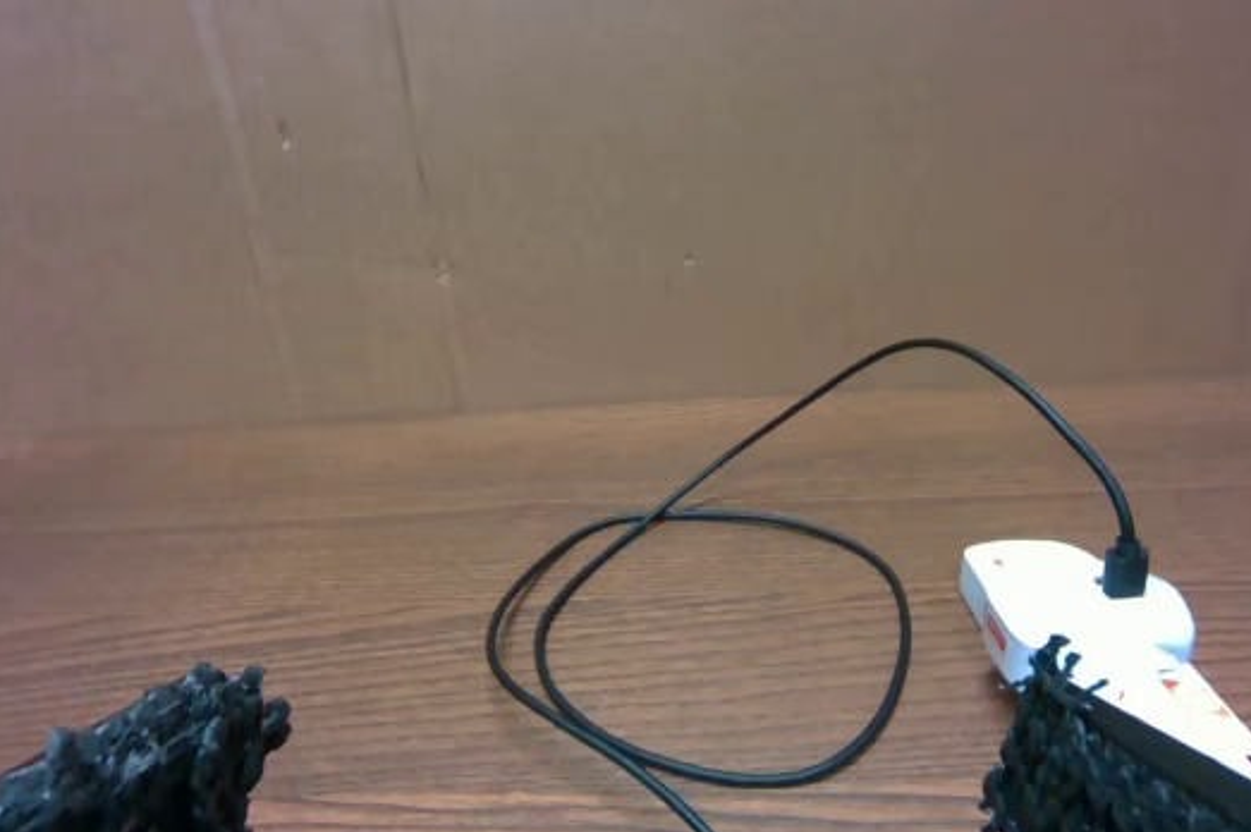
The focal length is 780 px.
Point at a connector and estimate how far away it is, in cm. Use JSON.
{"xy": [1127, 563], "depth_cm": 29.0}
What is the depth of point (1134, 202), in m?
0.563
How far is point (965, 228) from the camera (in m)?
0.577
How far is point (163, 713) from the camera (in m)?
0.075
